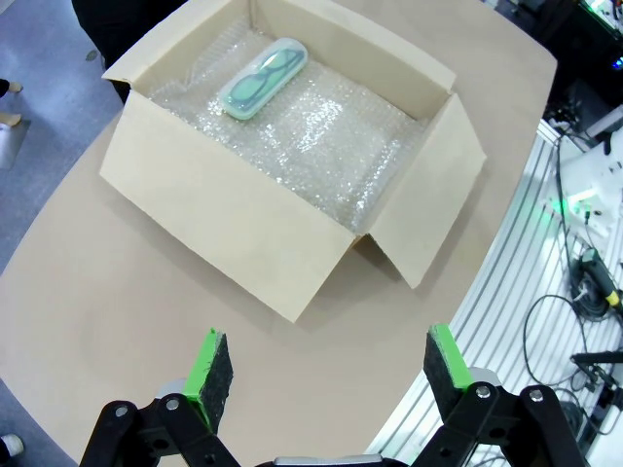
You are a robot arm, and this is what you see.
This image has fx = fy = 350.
**Question:** What is the depth value of the point at (29, 275), in inches? Reply in plain English.
**Answer:** The z-distance from the camera to the point at (29, 275) is 16.3 inches.

**Question:** Tell me the distance between the camera and the point at (58, 419). Answer in inches. Reply in plain English.
**Answer:** From the viewpoint of this photo, the point at (58, 419) is 14.6 inches away.

**Question:** How much greater is the camera distance to the point at (274, 12) than to the point at (255, 196), in inches? Reply in plain English.
**Answer:** The difference in camera distance, the point at (274, 12) minus the point at (255, 196), is 3.9 inches.

**Question:** What distance separates the point at (592, 373) from the camera, in inches? Reply in plain English.
**Answer:** By my estimate, the point at (592, 373) is 22.8 inches from the camera.

**Question:** From the camera, how far is the point at (515, 343), in inches? Reply in plain English.
**Answer:** The point at (515, 343) lies at roughly 24.2 inches from the camera.

